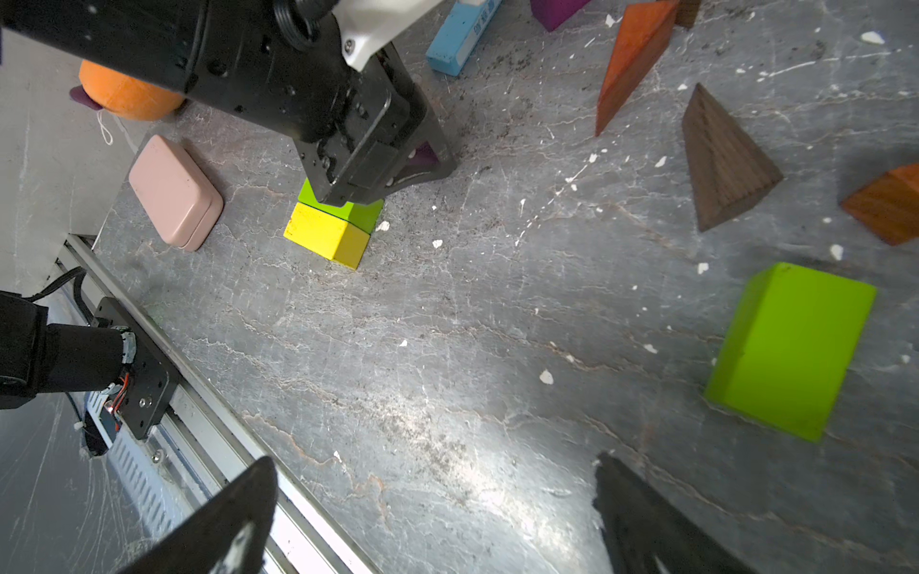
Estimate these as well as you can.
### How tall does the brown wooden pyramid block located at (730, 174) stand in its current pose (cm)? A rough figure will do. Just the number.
3

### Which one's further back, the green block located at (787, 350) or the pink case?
pink case

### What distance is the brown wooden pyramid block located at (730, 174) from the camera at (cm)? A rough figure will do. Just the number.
15

